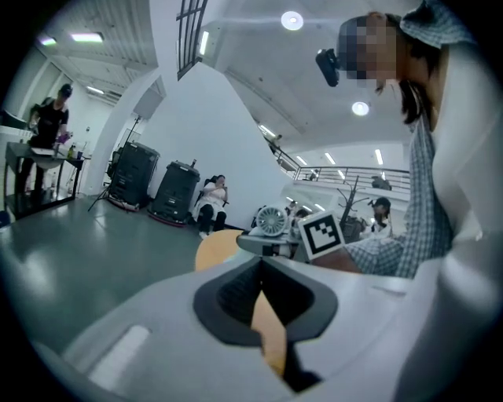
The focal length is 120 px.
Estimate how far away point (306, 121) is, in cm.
398.3
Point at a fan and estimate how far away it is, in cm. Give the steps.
Location: (271, 218)
Endpoints: (256, 221), (287, 221)
Size in pixels = 287 − 256 = 31 px
Actual size ≈ 5.6 cm
Depth = focal length × actual size ÷ size in pixels = 120 × 5.6 ÷ 31 = 21.7 cm
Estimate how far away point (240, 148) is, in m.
2.489
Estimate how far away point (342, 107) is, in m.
2.665
